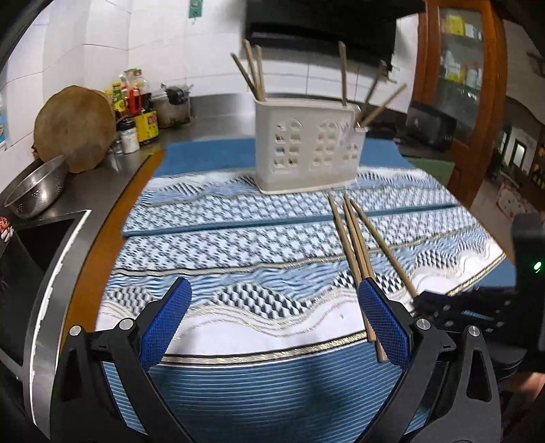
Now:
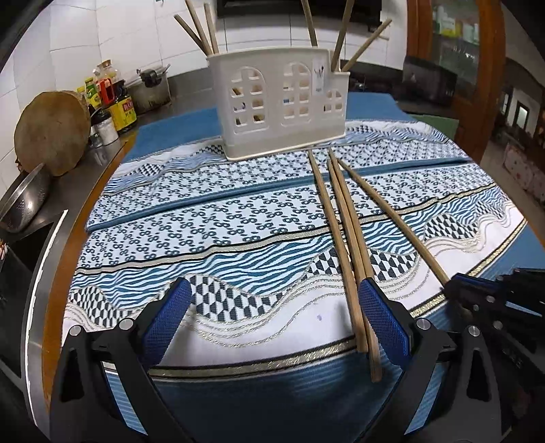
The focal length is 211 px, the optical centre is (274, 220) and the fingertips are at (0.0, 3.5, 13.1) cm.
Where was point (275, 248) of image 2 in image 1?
[308, 267]
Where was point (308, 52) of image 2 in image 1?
[339, 112]
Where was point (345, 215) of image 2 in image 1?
[357, 247]
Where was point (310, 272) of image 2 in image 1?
[334, 286]
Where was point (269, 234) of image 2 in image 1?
[302, 257]
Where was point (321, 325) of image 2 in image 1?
[343, 322]
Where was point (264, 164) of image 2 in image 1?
[293, 200]
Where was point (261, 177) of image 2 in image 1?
[292, 211]
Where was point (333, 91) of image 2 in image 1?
[352, 144]
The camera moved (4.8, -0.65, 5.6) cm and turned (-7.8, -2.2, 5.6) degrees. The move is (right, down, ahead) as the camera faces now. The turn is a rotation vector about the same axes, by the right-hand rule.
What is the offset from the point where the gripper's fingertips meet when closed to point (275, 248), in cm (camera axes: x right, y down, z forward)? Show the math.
Same point in image 1: (308, 267)
Lens distortion: small
With the camera's turn undone = (308, 267) rotated by (7.8, 2.2, -5.6) degrees = (319, 234)
Disparity in x = 319 - 275 = 44 px
Pixels from centre = 319 - 274 = 45 px
Depth = (focal length · move right - pixels from centre · move ahead) / disparity = (211 · 4.8 - 45 · 5.6) / 44 = (1012.8 - 252) / 44 = 760.8 / 44 = 17.3 cm
Right of the camera = (x - centre x) · depth / focal length = (275 - 274) · 17.3 / 211 = 0.1 cm
Down from the camera = (y - centre y) · depth / focal length = (248 - 220) · 17.3 / 211 = 2.3 cm
Offset = (right, down, depth) - fingertips = (0.1, 2.3, 17.3) - (0.0, 3.5, 13.1) = (0.1, -1.2, 4.2) cm
Between the fingers? no
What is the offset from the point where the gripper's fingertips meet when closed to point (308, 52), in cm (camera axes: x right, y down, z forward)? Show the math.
Same point in image 1: (339, 112)
Lens distortion: large, but it has little effect on this depth
With the camera's turn undone = (339, 112) rotated by (7.8, 2.2, -5.6) degrees = (341, 64)
Disparity in x = 341 - 308 = 33 px
Pixels from centre = 341 - 274 = 67 px
Depth = (focal length · move right - pixels from centre · move ahead) / disparity = (211 · 4.8 - 67 · 5.6) / 33 = (1012.8 - 375.2) / 33 = 637.6 / 33 = 19.3 cm
Right of the camera ≈ 4.1 cm
Down from the camera ≈ -20.3 cm
Offset = (right, down, depth) - fingertips = (4.1, -20.3, 19.3) - (0.0, 3.5, 13.1) = (4.1, -23.8, 6.2) cm
Between the fingers? no
